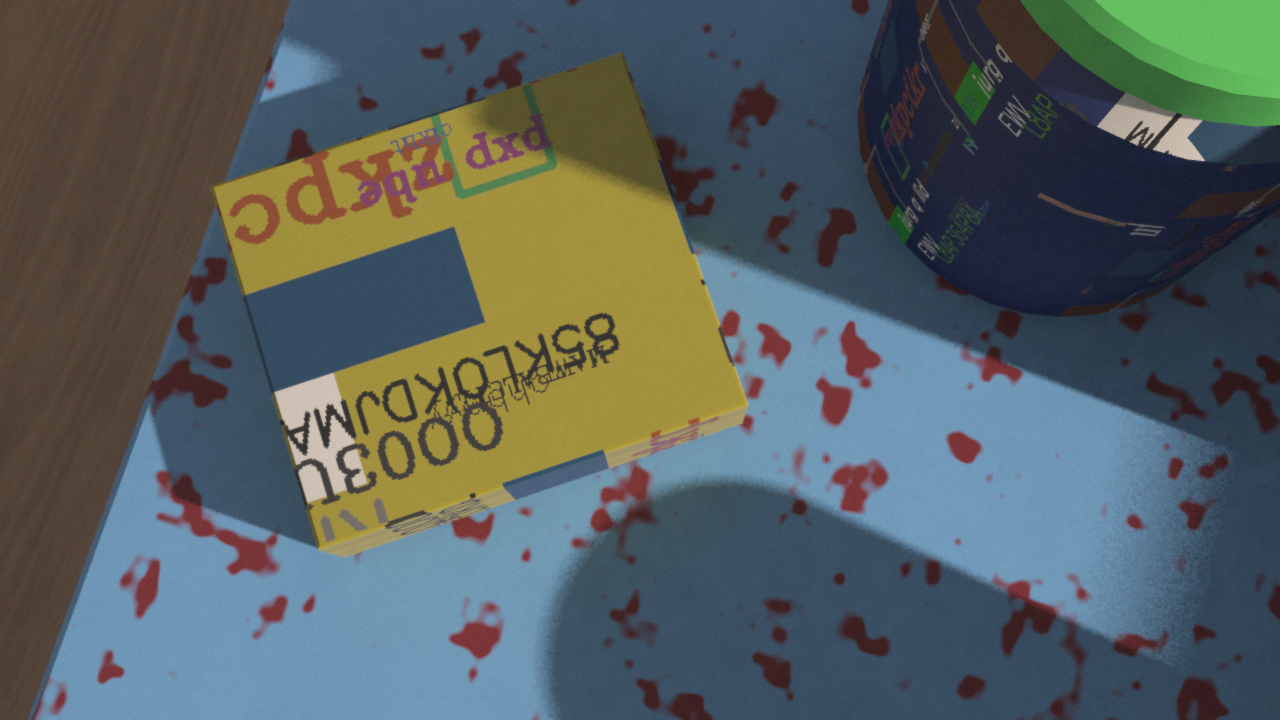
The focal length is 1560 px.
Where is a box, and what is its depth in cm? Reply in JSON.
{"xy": [477, 306], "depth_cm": 31.1}
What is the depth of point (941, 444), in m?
0.331
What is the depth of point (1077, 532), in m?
0.327
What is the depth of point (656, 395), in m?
0.307
